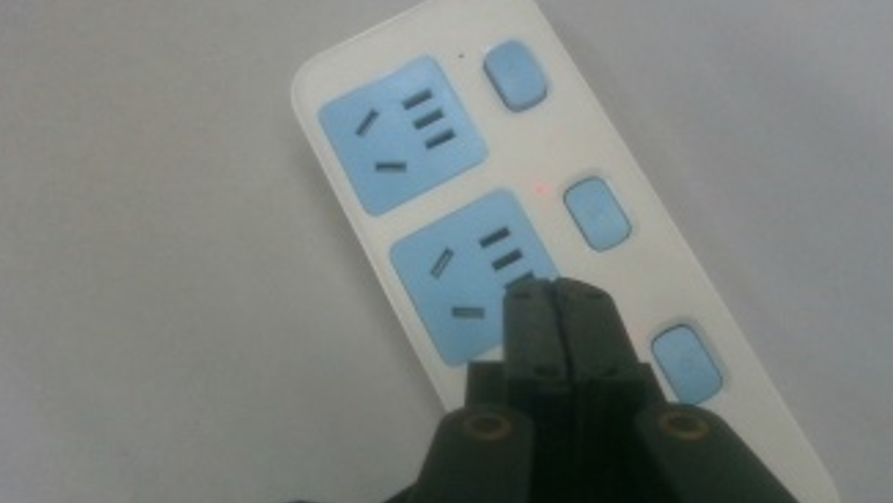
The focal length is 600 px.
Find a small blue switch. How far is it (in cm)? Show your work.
Location: (515, 72)
Endpoints: (500, 48), (535, 107)
Apparent size = sqrt((535 - 500)^2 + (107 - 48)^2) = 69 px
True size ≈ 1.9 cm
Depth = focal length * true size / apparent size = 600 * 1.9 / 69 = 16.5 cm
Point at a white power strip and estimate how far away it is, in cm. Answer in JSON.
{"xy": [490, 185], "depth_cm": 15.0}
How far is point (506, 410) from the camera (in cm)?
7.6
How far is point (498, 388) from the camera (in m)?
0.086
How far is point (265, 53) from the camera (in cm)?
19.1
